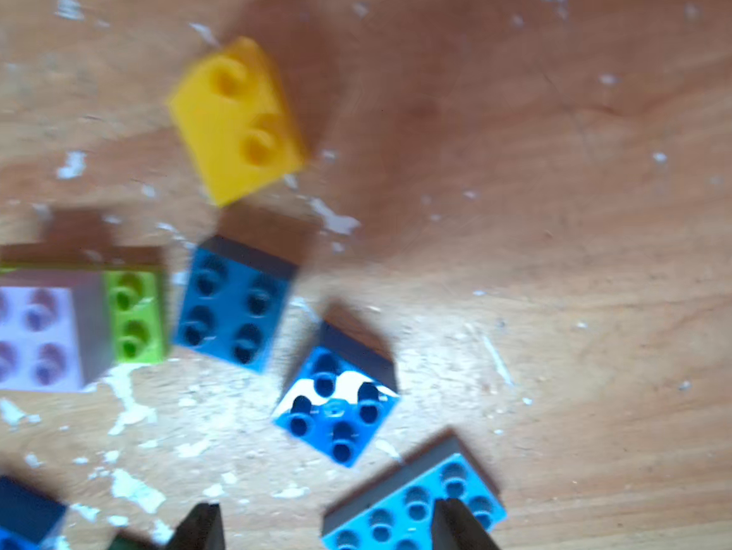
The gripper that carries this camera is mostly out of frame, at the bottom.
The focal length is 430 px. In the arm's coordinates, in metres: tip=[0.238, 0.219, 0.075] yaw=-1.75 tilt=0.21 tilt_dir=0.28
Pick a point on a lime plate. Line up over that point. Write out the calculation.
Lime plate: at (133, 314)
Going straight down, the gripper lands at: (342, 408)
Offset right in the picture ≈ -0.073 m
Offset up in the picture ≈ 0.023 m
Picture right, in the arm's axes = (cos(yaw), sin(yaw)) = (cos(-1.75), sin(-1.75)) = (-0.178, -0.984)
Picture up, in the arm's axes = (-sin(yaw), cos(yaw)) = (0.984, -0.178)
Move = offset right × picture right + offset up × picture up = -0.073 × (-0.178, -0.984) + 0.023 × (0.984, -0.178) = (0.036, 0.068) m
New position = tip + move = (0.238, 0.219) + (0.036, 0.068) = (0.274, 0.287) m
Length of the move = √(0.036² + 0.068²) = 0.077 m
Already lined up (within 0.02 m)? 0.077 ≥ 0.02, so no
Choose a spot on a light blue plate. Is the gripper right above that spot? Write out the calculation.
Light blue plate: at (396, 536)
Going straight down, the gripper lands at: (342, 408)
Offset right in the picture ≈ 0.020 m
Offset up in the picture ≈ -0.056 m
Picture right, in the arm's axes = (cos(yaw), sin(yaw)) = (cos(-1.75), sin(-1.75)) = (-0.178, -0.984)
Picture up, in the arm's axes = (-sin(yaw), cos(yaw)) = (0.984, -0.178)
Move = offset right × picture right + offset up × picture up = 0.020 × (-0.178, -0.984) + (-0.056) × (0.984, -0.178) = (-0.059, -0.010) m
New position = tip + move = (0.238, 0.219) + (-0.059, -0.010) = (0.179, 0.209) m
Length of the move = √((-0.059)² + (-0.010)²) = 0.060 m
Lined up (within 0.02 m)? 0.060 ≥ 0.02, so no
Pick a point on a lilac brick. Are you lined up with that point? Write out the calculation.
Lilac brick: at (29, 329)
Going straight down, the gripper lands at: (342, 408)
Offset right in the picture ≈ -0.092 m
Offset up in the picture ≈ 0.027 m
Picture right, in the arm's axes = (cos(yaw), sin(yaw)) = (cos(-1.75), sin(-1.75)) = (-0.178, -0.984)
Picture up, in the arm's axes = (-sin(yaw), cos(yaw)) = (0.984, -0.178)
Move = offset right × picture right + offset up × picture up = -0.092 × (-0.178, -0.984) + 0.027 × (0.984, -0.178) = (0.043, 0.086) m
New position = tip + move = (0.238, 0.219) + (0.043, 0.086) = (0.281, 0.305) m
Length of the move = √(0.043² + 0.086²) = 0.096 m
Lined up (within 0.02 m)? 0.096 ≥ 0.02, so no
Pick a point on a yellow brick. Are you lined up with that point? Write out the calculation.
Yellow brick: at (236, 121)
Going straight down, the gripper lands at: (342, 408)
Offset right in the picture ≈ -0.029 m
Offset up in the picture ≈ 0.081 m
Picture right, in the arm's axes = (cos(yaw), sin(yaw)) = (cos(-1.75), sin(-1.75)) = (-0.178, -0.984)
Picture up, in the arm's axes = (-sin(yaw), cos(yaw)) = (0.984, -0.178)
Move = offset right × picture right + offset up × picture up = -0.029 × (-0.178, -0.984) + 0.081 × (0.984, -0.178) = (0.085, 0.014) m
New position = tip + move = (0.238, 0.219) + (0.085, 0.014) = (0.323, 0.233) m
Length of the move = √(0.085² + 0.014²) = 0.086 m
Lined up (within 0.02 m)? 0.086 ≥ 0.02, so no
